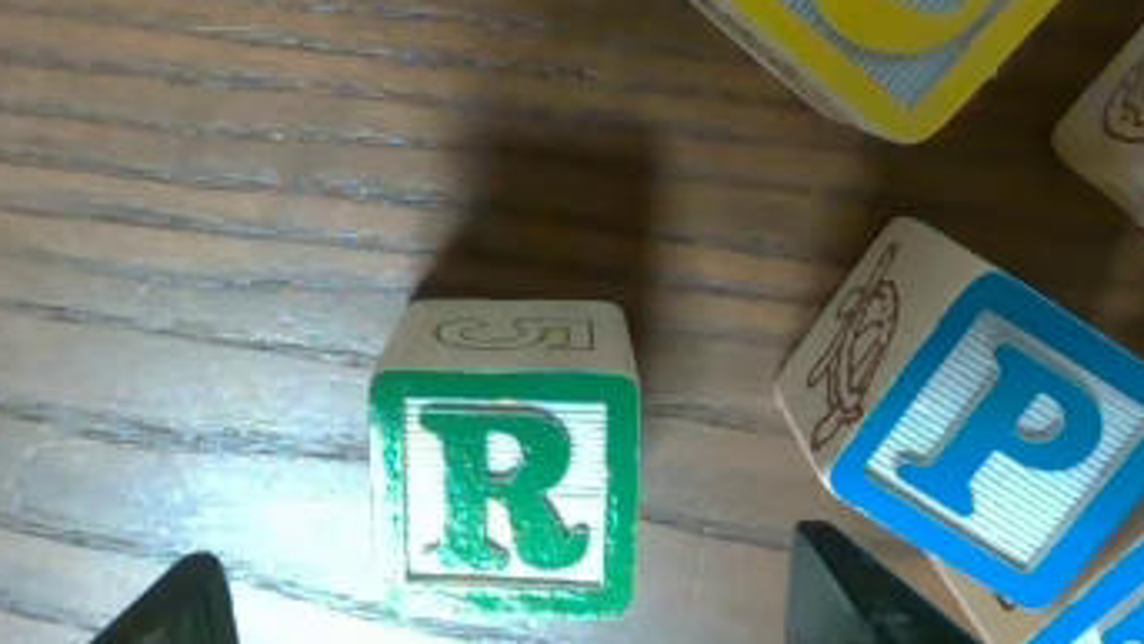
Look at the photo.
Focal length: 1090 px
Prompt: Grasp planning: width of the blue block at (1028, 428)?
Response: Approximately 1.1 inches

